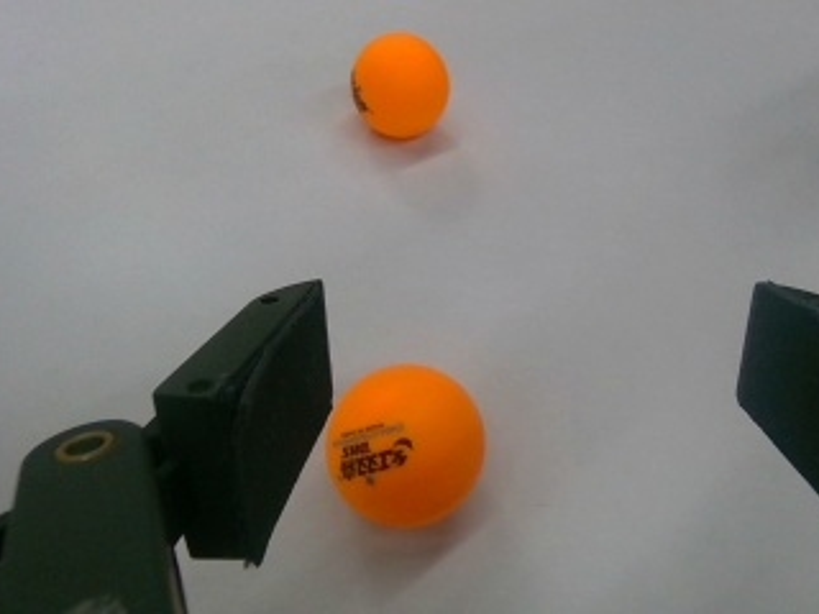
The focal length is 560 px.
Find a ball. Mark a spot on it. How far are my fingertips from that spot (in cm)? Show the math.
Where the fingertips would meet: pixel (528, 317), depth: about 11.2 cm
Ball: pixel (405, 446), depth: about 12.3 cm
Ahead = object depth - fingertip depth = 12.3 - 11.2 = 1.1 cm
Right of the fingertips: about -2.6 cm
Down from the fingertips: about 2.9 cm
Total distance = sqrt(ahead^2 + right^2 + down^2) = sqrt(1.1^2 + (-2.6)^2 + 2.9^2) = 4.0 cm
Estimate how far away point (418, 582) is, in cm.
14.3
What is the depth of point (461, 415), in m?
0.133
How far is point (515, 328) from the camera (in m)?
0.192
